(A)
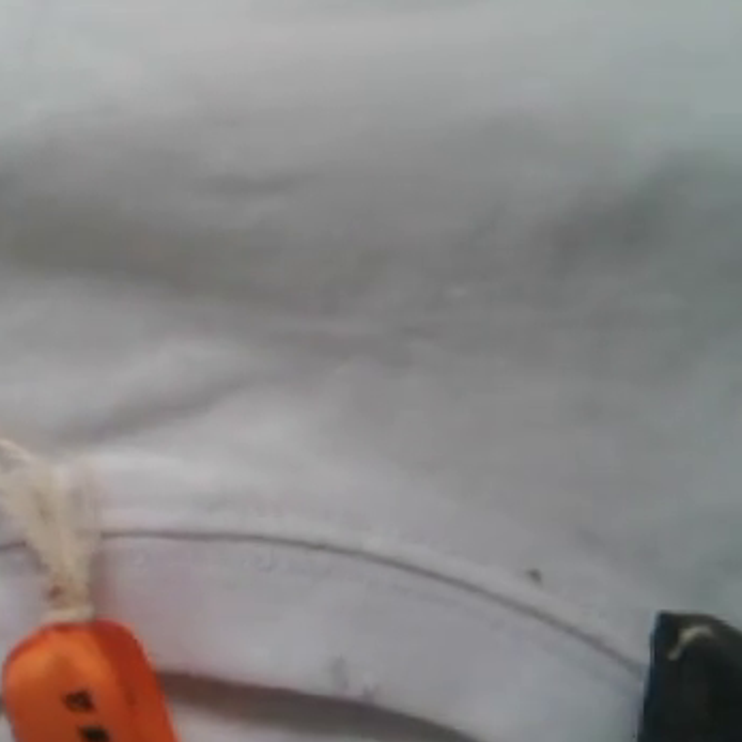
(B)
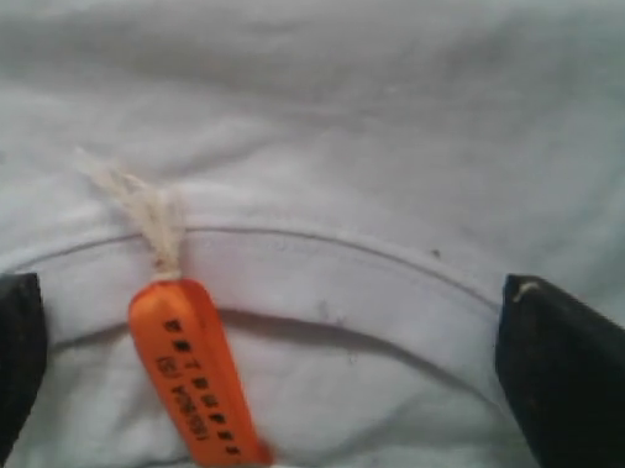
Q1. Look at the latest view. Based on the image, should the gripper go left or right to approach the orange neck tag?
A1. left

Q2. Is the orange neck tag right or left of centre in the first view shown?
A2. left

